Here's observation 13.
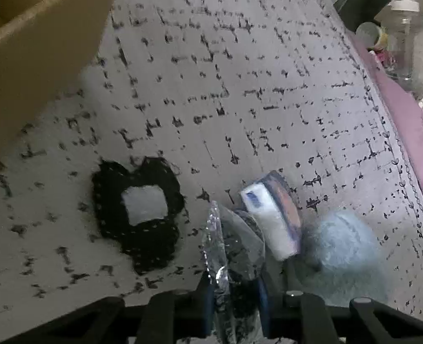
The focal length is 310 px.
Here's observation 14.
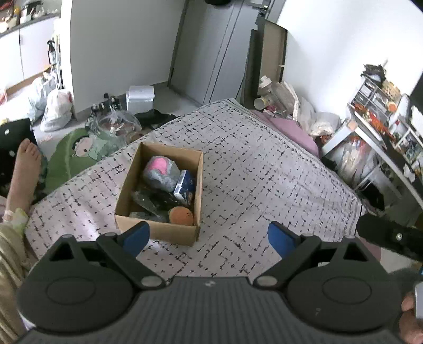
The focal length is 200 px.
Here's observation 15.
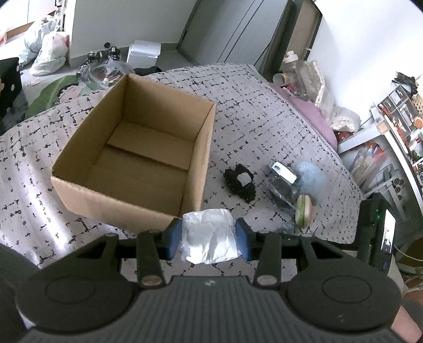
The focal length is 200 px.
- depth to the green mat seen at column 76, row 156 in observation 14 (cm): 99
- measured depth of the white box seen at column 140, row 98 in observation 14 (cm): 127
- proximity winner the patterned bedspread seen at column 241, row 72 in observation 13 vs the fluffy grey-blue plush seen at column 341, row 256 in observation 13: fluffy grey-blue plush
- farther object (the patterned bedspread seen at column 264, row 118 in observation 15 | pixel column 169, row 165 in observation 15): patterned bedspread seen at column 264, row 118 in observation 15
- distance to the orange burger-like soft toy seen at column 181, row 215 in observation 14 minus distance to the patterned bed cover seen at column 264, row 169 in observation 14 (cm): -21
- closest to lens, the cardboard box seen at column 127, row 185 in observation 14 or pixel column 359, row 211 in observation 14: cardboard box seen at column 127, row 185 in observation 14
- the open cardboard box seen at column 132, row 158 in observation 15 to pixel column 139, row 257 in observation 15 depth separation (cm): 22
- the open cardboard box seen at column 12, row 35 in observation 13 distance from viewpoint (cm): 9
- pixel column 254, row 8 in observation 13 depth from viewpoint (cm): 33
